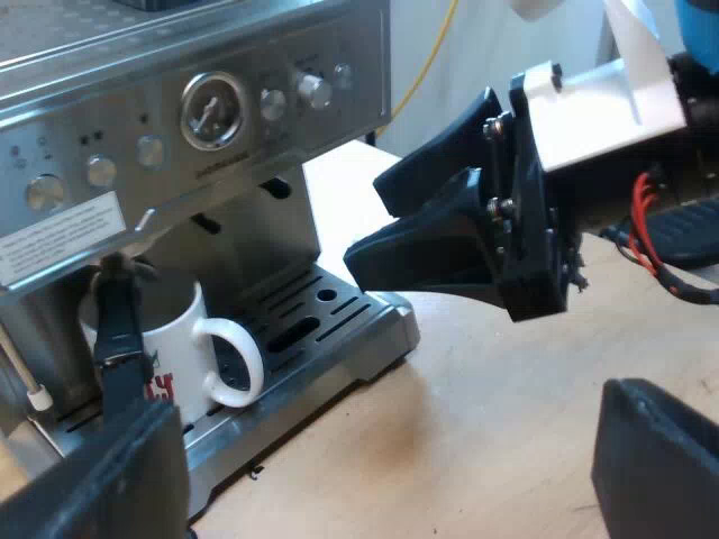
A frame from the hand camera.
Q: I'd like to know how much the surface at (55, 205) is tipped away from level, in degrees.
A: 90
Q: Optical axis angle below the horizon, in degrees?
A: 35
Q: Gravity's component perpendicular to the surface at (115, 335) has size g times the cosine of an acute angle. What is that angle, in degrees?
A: 1
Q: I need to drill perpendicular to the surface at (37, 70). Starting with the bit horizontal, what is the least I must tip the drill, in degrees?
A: 81
